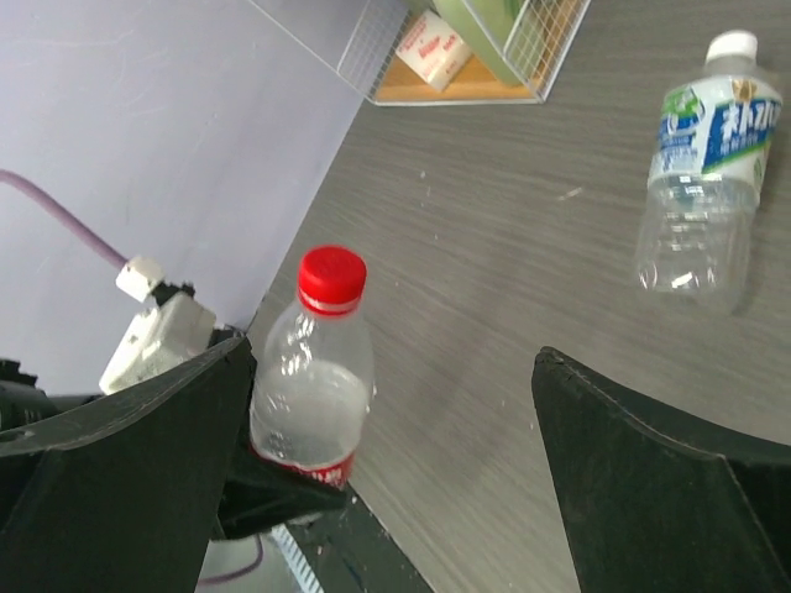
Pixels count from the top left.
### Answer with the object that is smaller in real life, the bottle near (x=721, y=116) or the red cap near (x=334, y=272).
the red cap

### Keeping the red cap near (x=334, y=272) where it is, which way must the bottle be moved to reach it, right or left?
left

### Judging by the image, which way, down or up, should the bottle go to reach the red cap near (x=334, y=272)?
down

